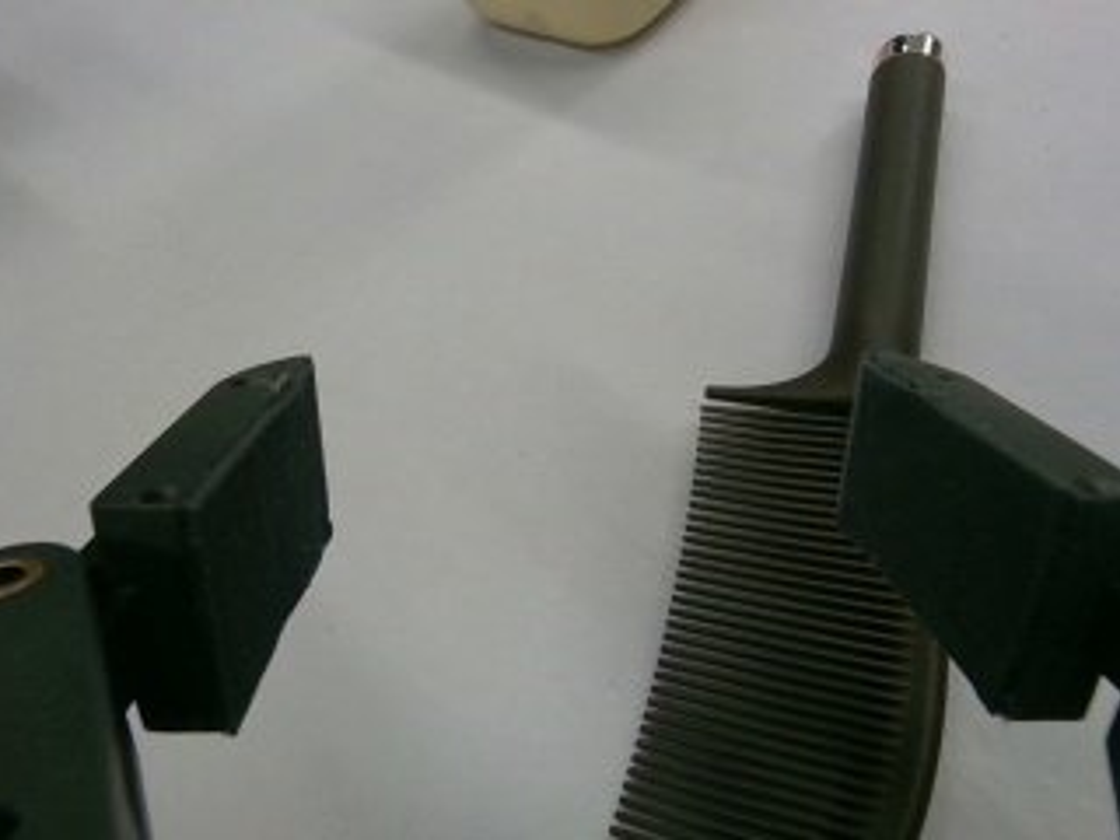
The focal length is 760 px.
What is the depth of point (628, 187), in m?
0.228
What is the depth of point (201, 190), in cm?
27.8
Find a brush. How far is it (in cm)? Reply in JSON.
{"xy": [785, 743], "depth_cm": 13.9}
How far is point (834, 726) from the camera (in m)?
0.138
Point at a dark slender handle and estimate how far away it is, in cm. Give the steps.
Pixel: (883, 274)
Edge pixels: (856, 198), (929, 208)
Size in pixels = √((929 - 856)² + (208 - 198)²) = 74 px
Real size ≈ 1.7 cm
Depth = focal length · real size / size in pixels = 760 · 1.7 / 74 = 17.5 cm
